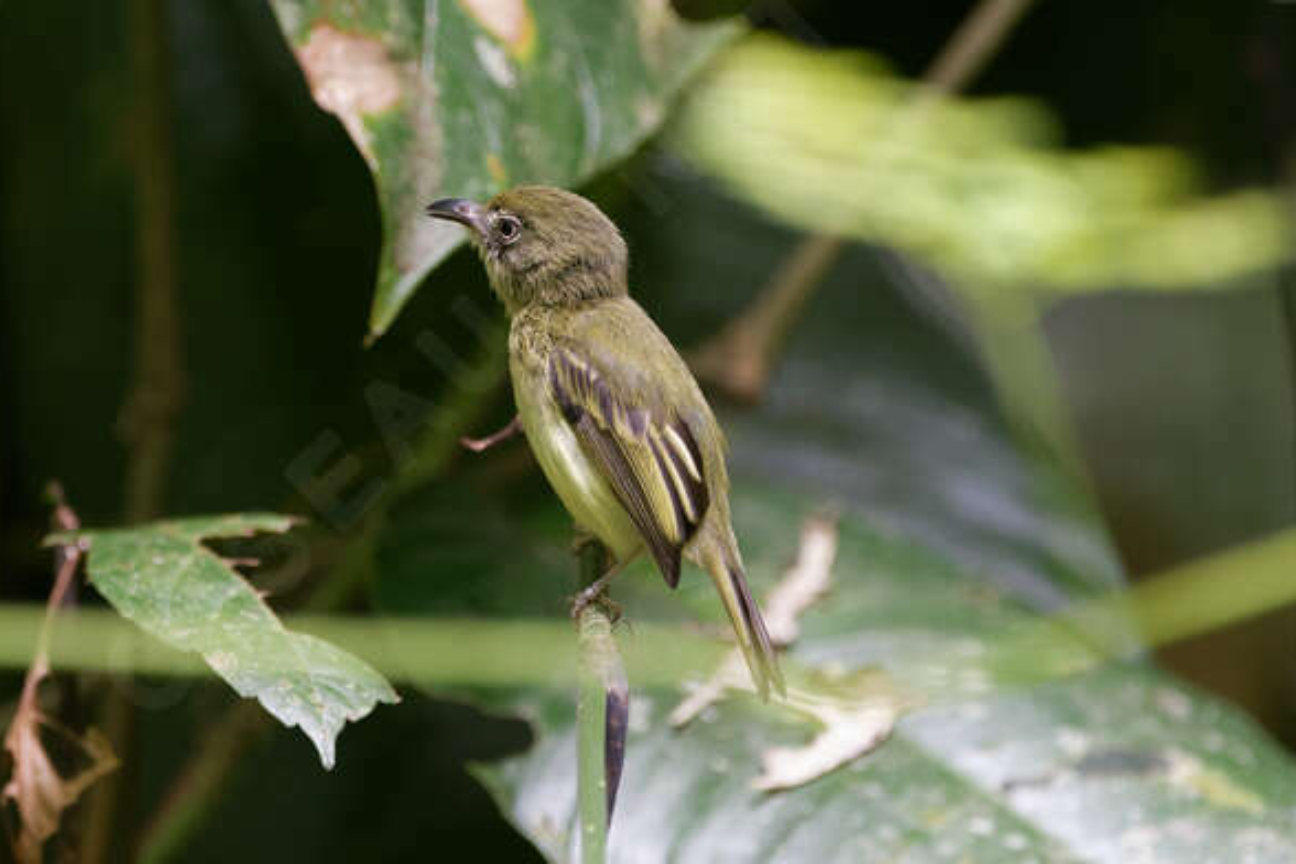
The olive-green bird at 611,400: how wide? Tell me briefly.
About 2.9 cm across.
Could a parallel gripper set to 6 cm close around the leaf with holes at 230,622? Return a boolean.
true
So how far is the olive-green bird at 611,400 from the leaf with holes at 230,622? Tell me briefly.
It's about 8.7 cm.
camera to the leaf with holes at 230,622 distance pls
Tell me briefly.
Somewhere near 50.1 cm.
